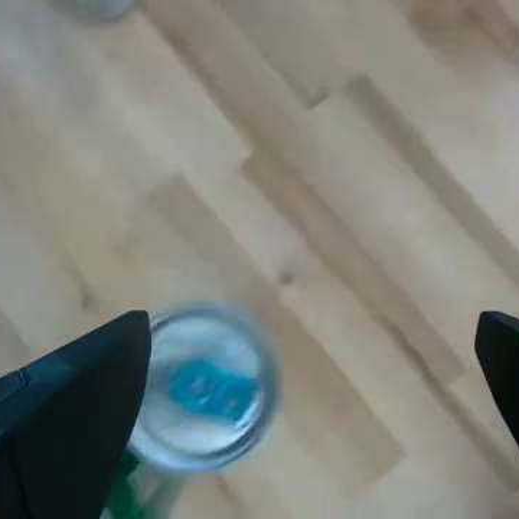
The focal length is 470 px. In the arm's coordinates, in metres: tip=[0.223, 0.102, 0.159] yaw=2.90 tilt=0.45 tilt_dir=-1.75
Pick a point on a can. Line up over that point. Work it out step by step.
Can: pixel (212, 398)
Going straight down, the gripper lands at: (308, 313)
Error right in the image ≈ -0.057 m
Error up in the image ≈ -0.050 m
Image right, in the arm's axes = (cos(yaw), sin(yaw)) = (cos(2.90), sin(2.90)) = (-0.971, 0.239)
Image up, in the arm's axes = (-sin(yaw), cos(yaw)) = (-0.239, -0.971)
Move = error right × image right + error up × image up = -0.057 × (-0.971, 0.239) + (-0.050) × (-0.239, -0.971) = (0.067, 0.035) m
Goal = tip + move = (0.223, 0.102) + (0.067, 0.035) = (0.290, 0.137) m
Distance to move = √(0.067² + 0.035²) = 0.076 m
Already lined up (within 0.02 m)? 0.076 ≥ 0.02, so no
